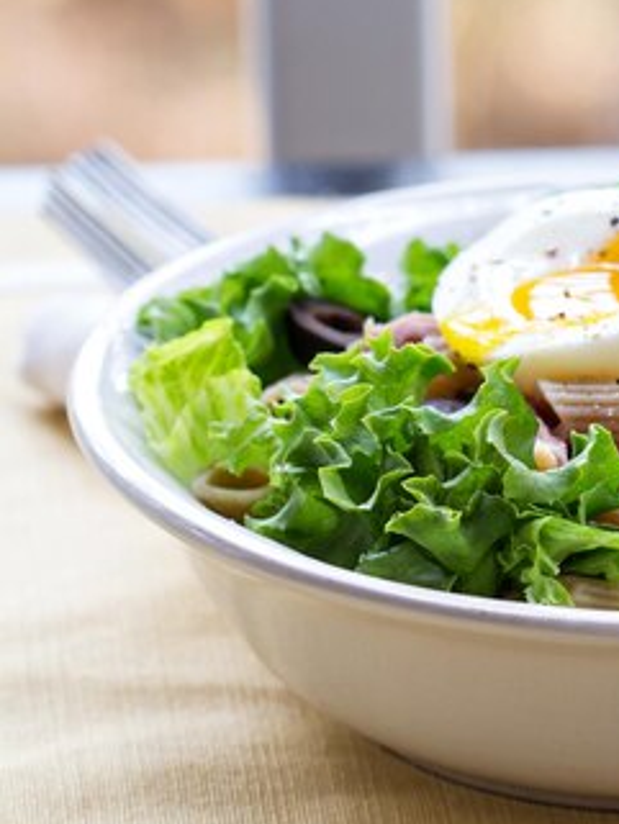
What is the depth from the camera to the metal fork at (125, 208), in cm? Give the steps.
Edges: (63, 163), (164, 265)
Actual span across the view: about 2.7 cm
Span in the image = sqrt((164 - 63)^2 + (265 - 163)^2) = 144 px
Focal length: about 4590 px
Distance from the camera = focal length * actual span / span in the image = 4590 * 2.7 / 144 = 86.1 cm
